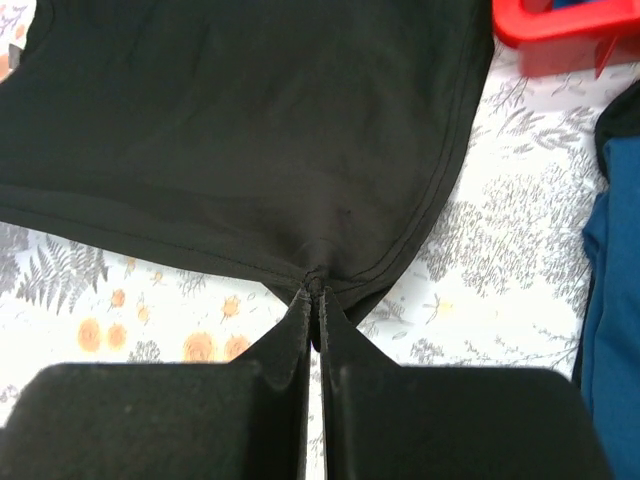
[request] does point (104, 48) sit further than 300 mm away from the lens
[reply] Yes.
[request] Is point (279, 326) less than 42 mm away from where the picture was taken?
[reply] No.
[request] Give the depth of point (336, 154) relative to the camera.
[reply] 301 mm.
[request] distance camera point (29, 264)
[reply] Estimated at 461 mm.
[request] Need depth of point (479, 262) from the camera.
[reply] Around 268 mm.
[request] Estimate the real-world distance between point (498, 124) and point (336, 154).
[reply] It comes to 116 mm.
